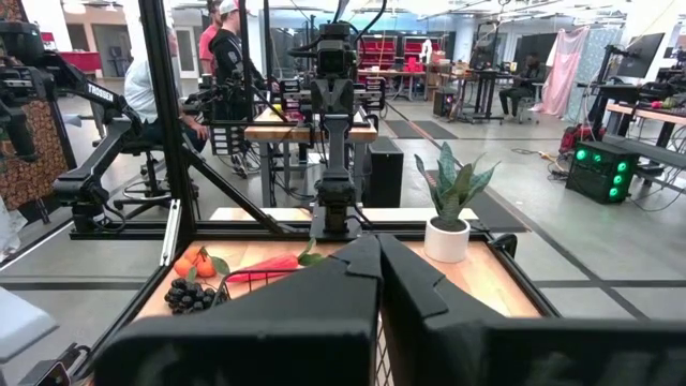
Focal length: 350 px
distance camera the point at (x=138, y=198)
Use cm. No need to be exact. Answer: I'd estimate 284 cm.
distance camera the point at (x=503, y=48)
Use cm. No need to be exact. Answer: I'd estimate 561 cm.
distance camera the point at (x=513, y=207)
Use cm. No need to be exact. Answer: I'd estimate 326 cm.
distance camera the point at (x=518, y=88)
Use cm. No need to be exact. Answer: I'd estimate 568 cm.
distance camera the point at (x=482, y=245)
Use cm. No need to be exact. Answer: I'd estimate 83 cm.
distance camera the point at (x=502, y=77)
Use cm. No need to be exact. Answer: I'd estimate 559 cm.
